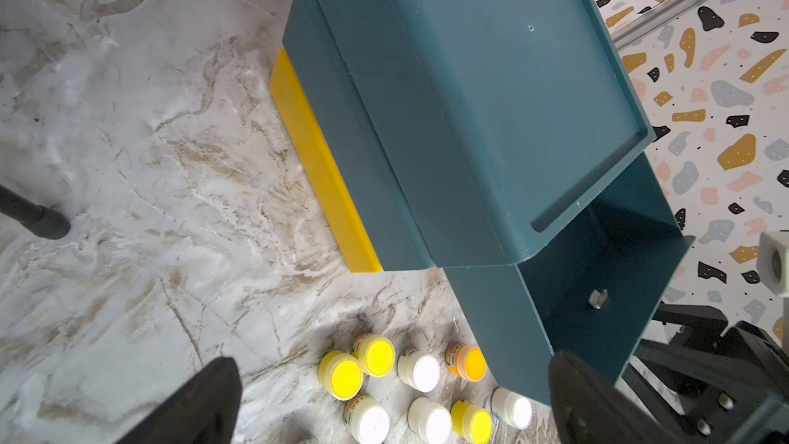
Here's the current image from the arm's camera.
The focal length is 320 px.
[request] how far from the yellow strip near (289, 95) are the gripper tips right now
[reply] 10.0 inches.
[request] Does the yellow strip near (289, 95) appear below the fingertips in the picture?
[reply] No.
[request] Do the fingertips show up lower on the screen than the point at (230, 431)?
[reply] No.
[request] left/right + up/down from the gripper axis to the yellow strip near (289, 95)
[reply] Left 3.7 inches, then up 1.1 inches.
